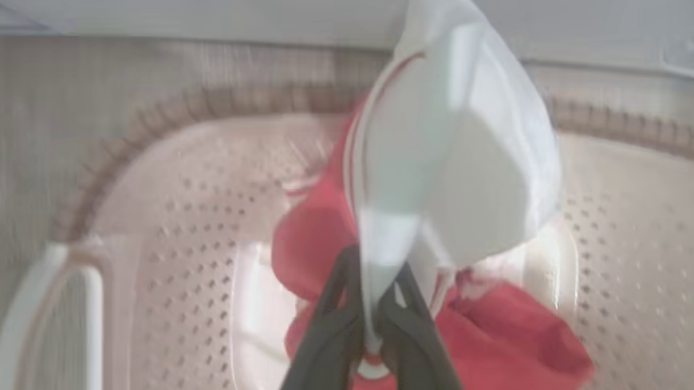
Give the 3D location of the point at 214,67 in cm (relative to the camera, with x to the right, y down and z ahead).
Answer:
(-9.7, -9.3, 30.7)

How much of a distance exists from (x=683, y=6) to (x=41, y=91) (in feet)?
1.318

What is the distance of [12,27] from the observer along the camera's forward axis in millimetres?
280

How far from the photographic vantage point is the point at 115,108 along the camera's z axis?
302mm

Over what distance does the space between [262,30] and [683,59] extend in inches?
11.09

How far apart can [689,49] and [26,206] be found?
46.5 centimetres

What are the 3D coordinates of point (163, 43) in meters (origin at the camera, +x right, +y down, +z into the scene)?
(-0.131, -0.109, 0.305)

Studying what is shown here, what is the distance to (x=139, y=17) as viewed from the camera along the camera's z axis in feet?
0.816

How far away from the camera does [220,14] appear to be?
23.8 centimetres

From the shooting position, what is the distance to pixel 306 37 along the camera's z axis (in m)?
0.269

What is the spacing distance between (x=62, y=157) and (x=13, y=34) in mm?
92

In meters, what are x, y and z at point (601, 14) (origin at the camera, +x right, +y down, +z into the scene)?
(0.134, -0.096, 0.202)

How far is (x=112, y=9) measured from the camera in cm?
23.9

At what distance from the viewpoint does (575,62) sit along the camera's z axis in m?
0.277

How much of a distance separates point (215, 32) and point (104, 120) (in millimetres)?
109

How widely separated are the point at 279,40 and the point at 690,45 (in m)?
0.261

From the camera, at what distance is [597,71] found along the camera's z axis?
301 mm

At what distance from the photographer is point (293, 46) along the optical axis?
30.3 cm
